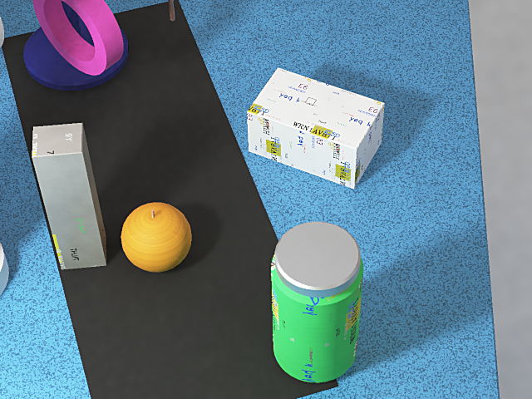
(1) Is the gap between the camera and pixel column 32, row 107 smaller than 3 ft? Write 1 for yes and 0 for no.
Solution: 0
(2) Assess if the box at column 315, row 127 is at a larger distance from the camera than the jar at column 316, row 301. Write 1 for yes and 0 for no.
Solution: 1
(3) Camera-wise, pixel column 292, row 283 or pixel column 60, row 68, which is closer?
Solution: Pixel column 292, row 283
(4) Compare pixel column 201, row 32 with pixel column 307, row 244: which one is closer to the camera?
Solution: Pixel column 307, row 244
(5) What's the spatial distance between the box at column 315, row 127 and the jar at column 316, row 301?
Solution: 0.9 ft
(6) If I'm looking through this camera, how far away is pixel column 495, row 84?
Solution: 7.9 ft
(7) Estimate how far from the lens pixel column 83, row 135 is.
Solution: 3.5 ft
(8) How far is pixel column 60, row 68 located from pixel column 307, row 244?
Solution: 1.6 ft
